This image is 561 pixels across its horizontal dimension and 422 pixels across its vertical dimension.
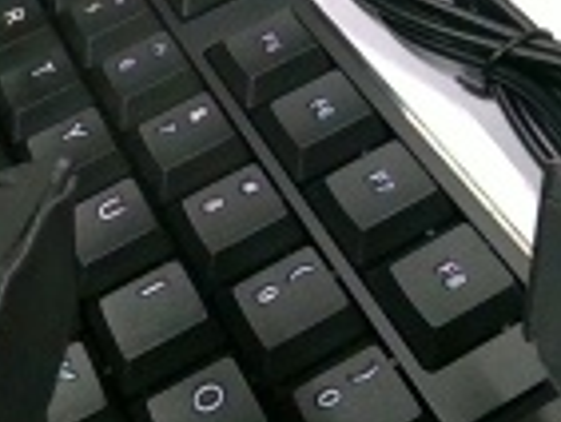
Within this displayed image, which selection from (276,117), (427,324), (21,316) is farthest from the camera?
(276,117)

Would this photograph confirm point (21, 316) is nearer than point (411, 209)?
Yes

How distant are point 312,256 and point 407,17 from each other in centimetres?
6.7

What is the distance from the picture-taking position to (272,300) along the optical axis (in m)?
0.132

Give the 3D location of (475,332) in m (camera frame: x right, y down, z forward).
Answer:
(0.028, 0.017, 0.128)

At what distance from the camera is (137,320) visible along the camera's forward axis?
0.439 ft

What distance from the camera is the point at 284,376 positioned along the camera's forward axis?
0.129 metres

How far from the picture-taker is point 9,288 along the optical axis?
0.073 m

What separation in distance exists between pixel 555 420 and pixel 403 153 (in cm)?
4.7

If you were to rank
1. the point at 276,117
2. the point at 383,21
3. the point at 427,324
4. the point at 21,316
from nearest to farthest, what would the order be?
the point at 21,316
the point at 427,324
the point at 276,117
the point at 383,21

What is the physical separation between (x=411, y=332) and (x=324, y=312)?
13 mm

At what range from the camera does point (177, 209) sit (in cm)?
14.6

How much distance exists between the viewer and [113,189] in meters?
0.148

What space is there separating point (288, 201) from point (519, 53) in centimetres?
5.6

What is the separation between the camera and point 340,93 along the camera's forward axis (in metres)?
0.152

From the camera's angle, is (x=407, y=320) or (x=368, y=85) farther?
(x=368, y=85)

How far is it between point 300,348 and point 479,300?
27mm

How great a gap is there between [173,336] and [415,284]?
0.121ft

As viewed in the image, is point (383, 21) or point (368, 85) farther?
point (383, 21)

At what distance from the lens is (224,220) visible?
141 millimetres

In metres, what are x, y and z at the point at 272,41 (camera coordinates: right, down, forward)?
(-0.002, -0.032, 0.161)

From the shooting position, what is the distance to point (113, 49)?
17.0 centimetres

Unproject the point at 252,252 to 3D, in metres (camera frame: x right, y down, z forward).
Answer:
(-0.005, 0.007, 0.140)
